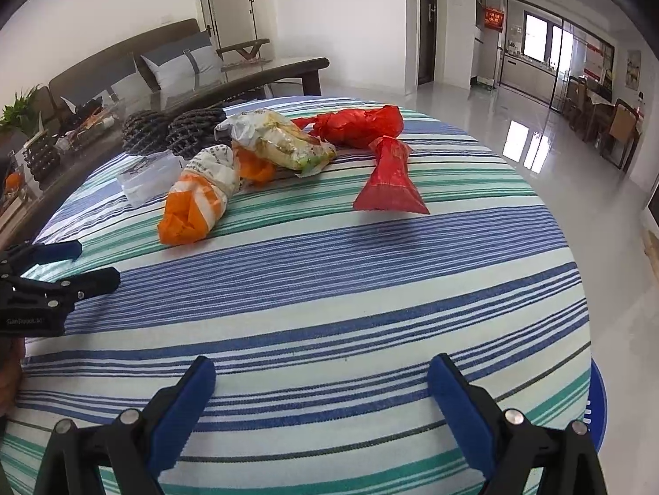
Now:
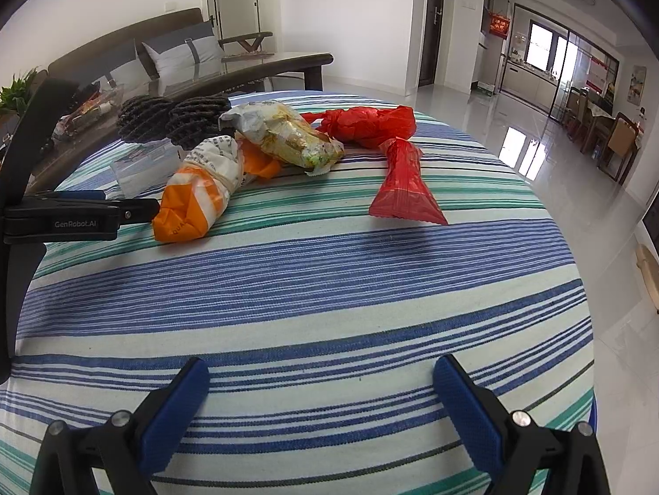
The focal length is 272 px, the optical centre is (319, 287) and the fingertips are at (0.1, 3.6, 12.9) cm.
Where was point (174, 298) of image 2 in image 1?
[178, 295]
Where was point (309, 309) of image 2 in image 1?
[300, 298]
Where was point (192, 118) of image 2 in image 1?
[189, 130]
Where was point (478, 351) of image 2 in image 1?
[464, 333]
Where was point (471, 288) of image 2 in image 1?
[457, 273]
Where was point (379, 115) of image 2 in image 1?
[366, 116]
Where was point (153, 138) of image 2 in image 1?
[156, 150]
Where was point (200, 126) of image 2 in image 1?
[197, 137]
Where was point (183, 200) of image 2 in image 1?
[185, 205]
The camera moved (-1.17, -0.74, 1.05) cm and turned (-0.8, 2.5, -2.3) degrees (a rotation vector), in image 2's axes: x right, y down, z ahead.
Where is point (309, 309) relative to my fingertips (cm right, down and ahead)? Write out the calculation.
Same point in image 1: (300, 298)
Lens distortion: small
With the camera's turn undone = (300, 298) rotated by (0.8, -2.5, 2.3) degrees = (288, 293)
Parallax in x = 288 - 309 = -21 px
Pixels from centre = 288 - 319 = -31 px
Depth = (focal length * move right - pixels from centre * move ahead) / parallax = (272 * (-1.17) - (-31) * 1.05) / (-21) = (-318.24 - (-32.55)) / (-21) = -285.69 / (-21) = 13.6 cm
Right of the camera = (x - centre x) * depth / focal length = (309 - 319) * 13.6 / 272 = -0.5 cm
Down from the camera = (y - centre y) * depth / focal length = (309 - 287) * 13.6 / 272 = 1.1 cm
From the fingertips = (right, down, depth) - fingertips = (-0.5, 1.1, 13.6) - (0.1, 3.6, 12.9) = (-0.6, -2.5, 0.7) cm
Would the fingertips close on that exact spot? no
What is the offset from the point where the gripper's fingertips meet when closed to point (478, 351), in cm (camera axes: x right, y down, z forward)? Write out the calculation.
Same point in image 1: (464, 333)
Lens distortion: too large to triangulate
Estimated depth ≈ 11.4 cm
Right of the camera ≈ 7.8 cm
Down from the camera ≈ 3.1 cm
From the fingertips = (right, down, depth) - fingertips = (7.8, 3.1, 11.4) - (0.1, 3.6, 12.9) = (7.7, -0.5, -1.5) cm
Would the fingertips close on that exact spot? no
